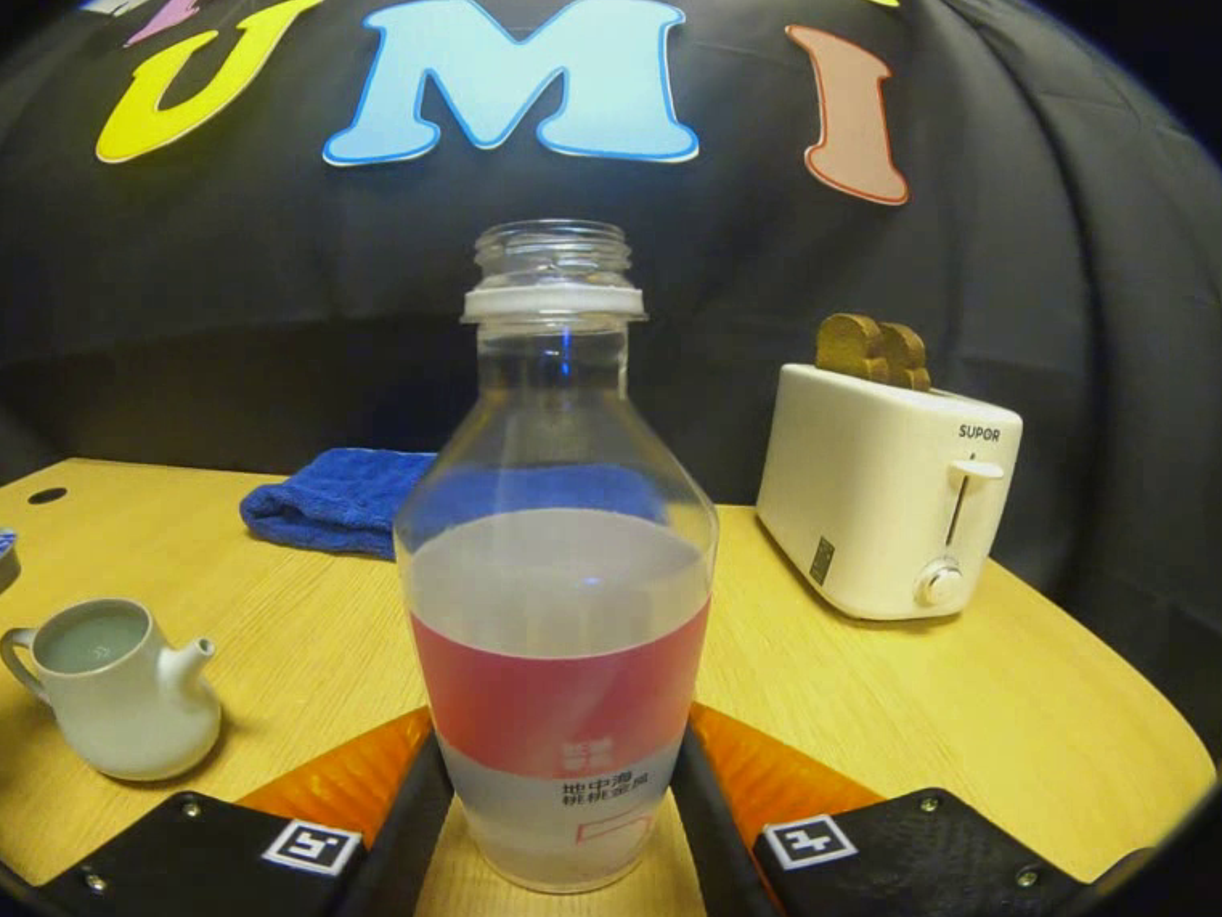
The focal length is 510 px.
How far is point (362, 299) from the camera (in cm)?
40.7
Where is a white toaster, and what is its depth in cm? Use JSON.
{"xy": [892, 456], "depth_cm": 23.4}
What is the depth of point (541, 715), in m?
0.074
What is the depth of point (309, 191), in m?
0.360
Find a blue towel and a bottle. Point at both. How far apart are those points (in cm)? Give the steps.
Blue towel: at (328, 513), depth ≈ 33.1 cm
Bottle: at (556, 521), depth ≈ 7.3 cm
Difference across the image ≈ 15.9 cm
Depth difference = 33.1 − 7.3 = 25.8 cm
Straight-line distance = √(difference across the image² + depth difference²) = √(15.9² + 25.8²) = 30.3 cm
